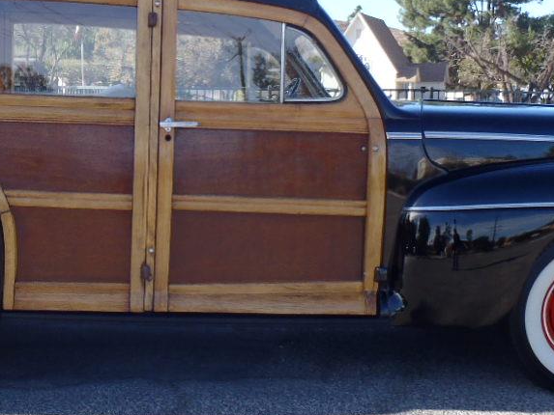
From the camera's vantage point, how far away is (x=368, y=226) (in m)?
4.72

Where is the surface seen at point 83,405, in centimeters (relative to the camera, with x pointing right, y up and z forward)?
(-87, -90, 440)

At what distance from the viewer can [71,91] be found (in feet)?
14.7

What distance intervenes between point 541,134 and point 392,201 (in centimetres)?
89

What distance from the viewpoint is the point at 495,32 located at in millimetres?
54545

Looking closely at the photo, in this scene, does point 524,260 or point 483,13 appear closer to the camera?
point 524,260

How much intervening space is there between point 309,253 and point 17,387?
5.01 feet

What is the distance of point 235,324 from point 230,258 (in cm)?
31

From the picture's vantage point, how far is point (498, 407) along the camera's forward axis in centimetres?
458

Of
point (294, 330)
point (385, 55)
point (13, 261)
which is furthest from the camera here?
point (385, 55)

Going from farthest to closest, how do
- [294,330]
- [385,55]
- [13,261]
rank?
[385,55] > [294,330] > [13,261]

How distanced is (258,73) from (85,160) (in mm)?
904

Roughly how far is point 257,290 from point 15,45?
1.59 m

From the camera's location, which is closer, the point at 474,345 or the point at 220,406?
the point at 220,406

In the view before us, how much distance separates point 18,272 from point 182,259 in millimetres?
757

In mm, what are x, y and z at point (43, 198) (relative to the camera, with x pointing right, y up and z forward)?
(-1065, 42, 4446)

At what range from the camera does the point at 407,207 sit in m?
4.67

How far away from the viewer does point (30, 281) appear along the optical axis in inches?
177

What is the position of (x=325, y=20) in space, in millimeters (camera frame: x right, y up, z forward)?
(225, 887, 4728)

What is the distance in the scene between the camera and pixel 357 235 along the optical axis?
186 inches

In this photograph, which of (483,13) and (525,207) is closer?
(525,207)

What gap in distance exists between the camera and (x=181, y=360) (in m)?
5.16

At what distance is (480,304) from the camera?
464 cm
